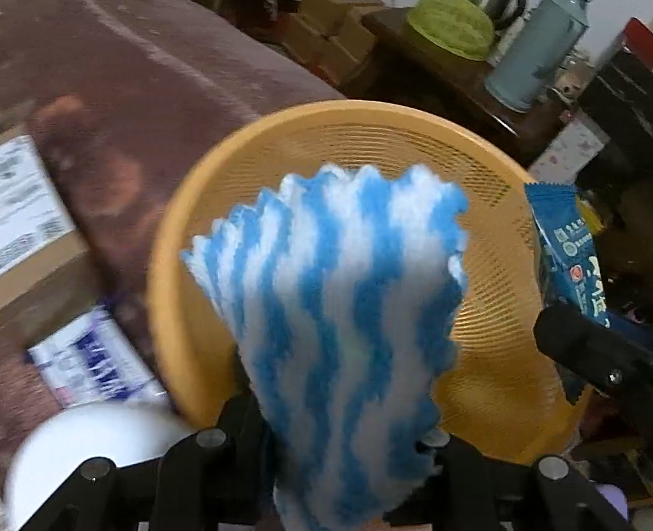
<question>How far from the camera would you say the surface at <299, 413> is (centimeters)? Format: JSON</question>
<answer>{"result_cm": 7.6}</answer>
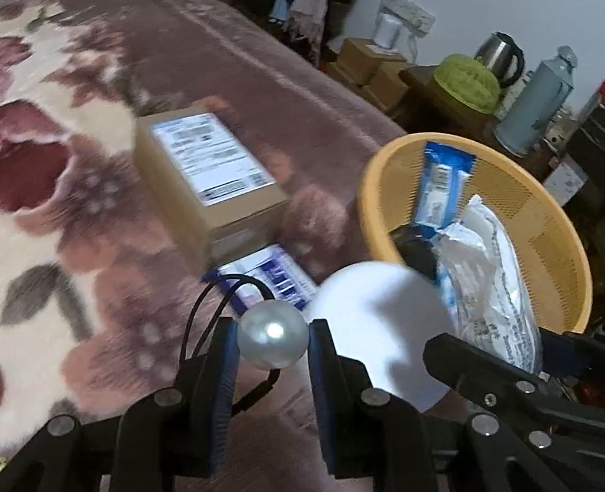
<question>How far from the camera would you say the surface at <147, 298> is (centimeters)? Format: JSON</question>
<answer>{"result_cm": 29.8}</answer>
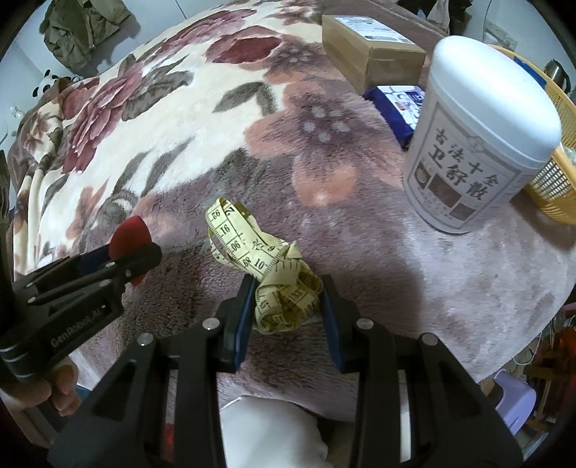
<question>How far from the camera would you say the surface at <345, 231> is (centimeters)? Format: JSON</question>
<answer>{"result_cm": 17.5}</answer>
